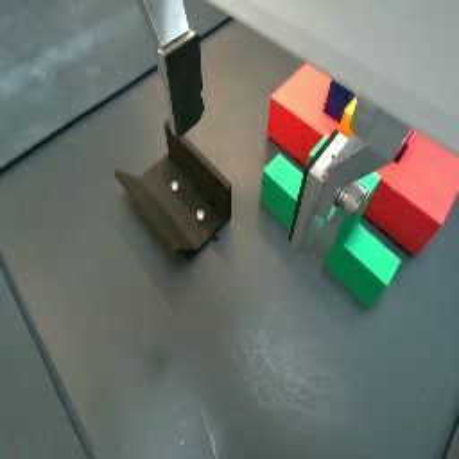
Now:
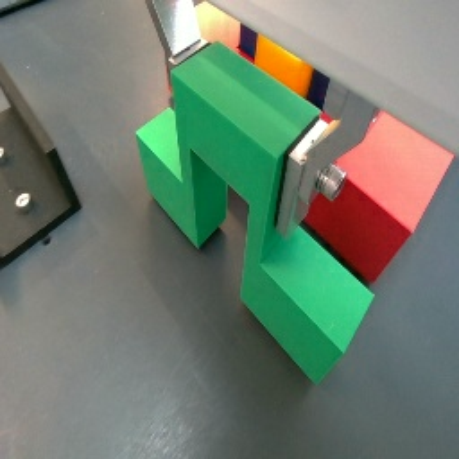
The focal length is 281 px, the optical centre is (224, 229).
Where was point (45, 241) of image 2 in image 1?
[214, 239]
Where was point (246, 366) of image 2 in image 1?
[346, 303]
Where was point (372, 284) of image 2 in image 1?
[415, 256]
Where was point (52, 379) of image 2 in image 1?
[242, 313]
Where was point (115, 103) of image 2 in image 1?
[232, 145]
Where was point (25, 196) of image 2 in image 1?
[201, 211]
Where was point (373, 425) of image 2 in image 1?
[420, 331]
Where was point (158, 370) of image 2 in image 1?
[298, 306]
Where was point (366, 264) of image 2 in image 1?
[411, 244]
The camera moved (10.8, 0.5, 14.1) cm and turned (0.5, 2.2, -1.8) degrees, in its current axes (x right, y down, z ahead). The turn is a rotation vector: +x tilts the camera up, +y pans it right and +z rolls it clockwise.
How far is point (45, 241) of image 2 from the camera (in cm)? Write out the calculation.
Same point in image 1: (214, 239)
Lens distortion: small
With the camera's turn undone = (214, 239) rotated by (-0.5, -2.2, 1.8) degrees = (203, 241)
Shift in x = 203 - 45 = 158 px
Pixels from centre = 203 - 224 = -21 px
Depth = (focal length * move right - pixels from centre * move ahead) / shift = (281 * 10.8 - (-21) * 14.1) / 158 = (3034.8 - (-296.1)) / 158 = 3330.9 / 158 = 21.1 cm
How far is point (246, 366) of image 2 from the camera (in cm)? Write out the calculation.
Same point in image 1: (346, 303)
Lens distortion: small, but non-square pixels can throw off triangulation
Depth ≈ 17.4 cm
